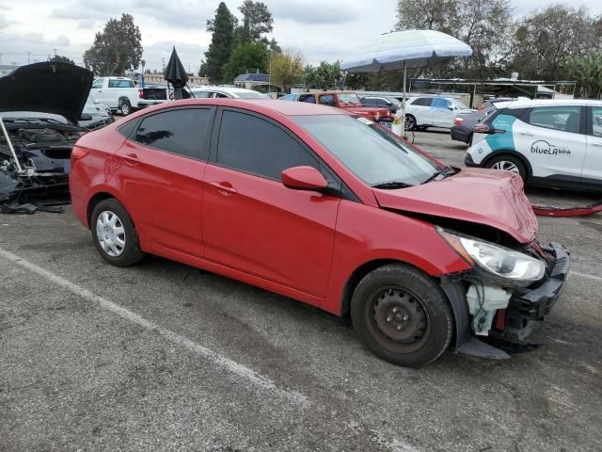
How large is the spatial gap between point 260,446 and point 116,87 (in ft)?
80.2

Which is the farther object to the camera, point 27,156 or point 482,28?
point 482,28

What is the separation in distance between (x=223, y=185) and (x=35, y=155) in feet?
13.3

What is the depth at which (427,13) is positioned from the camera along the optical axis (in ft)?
161

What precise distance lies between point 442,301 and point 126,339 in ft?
6.76

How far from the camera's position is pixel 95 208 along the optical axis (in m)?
4.48

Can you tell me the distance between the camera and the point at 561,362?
3148 millimetres

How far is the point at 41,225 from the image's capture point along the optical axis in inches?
233

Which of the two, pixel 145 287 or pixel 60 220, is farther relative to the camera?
pixel 60 220

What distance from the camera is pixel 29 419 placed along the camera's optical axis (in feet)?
8.16

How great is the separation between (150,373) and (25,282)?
6.50ft

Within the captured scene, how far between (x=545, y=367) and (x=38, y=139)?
6.58 meters

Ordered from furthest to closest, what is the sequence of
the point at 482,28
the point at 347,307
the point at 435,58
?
1. the point at 482,28
2. the point at 435,58
3. the point at 347,307

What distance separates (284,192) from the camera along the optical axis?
329cm

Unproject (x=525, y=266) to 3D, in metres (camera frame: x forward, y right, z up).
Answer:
(2.74, 1.26, -0.22)

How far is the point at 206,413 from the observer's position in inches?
101

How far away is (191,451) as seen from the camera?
2.30 metres

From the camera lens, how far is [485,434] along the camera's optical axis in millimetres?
2477

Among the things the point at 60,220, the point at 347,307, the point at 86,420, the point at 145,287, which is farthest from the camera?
the point at 60,220

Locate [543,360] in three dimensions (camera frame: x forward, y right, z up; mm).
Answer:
(3170, 1565, -866)

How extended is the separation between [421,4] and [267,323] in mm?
52391

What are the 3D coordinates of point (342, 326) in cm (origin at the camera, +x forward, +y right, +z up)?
(357, 30, -73)

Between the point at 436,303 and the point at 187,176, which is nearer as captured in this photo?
the point at 436,303
